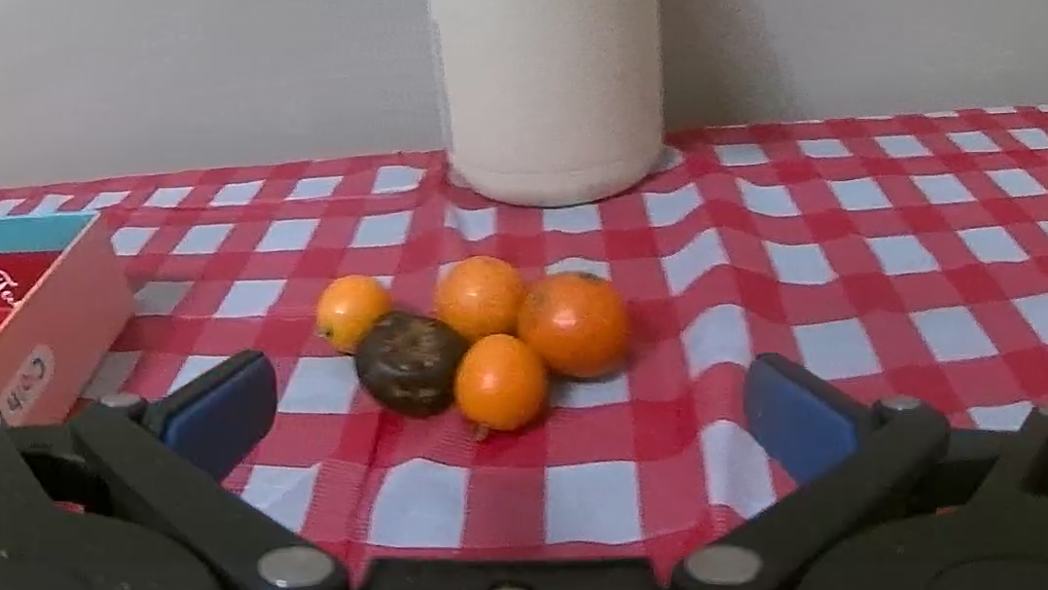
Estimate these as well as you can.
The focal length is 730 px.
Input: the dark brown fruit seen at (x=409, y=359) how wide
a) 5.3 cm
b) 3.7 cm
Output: b
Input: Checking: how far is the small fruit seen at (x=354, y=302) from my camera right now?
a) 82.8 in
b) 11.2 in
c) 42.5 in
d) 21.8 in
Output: b
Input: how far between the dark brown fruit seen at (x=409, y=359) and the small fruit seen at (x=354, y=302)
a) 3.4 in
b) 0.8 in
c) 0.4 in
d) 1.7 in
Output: d
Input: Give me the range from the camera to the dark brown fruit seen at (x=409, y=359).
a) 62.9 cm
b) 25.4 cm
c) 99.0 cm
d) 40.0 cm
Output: b
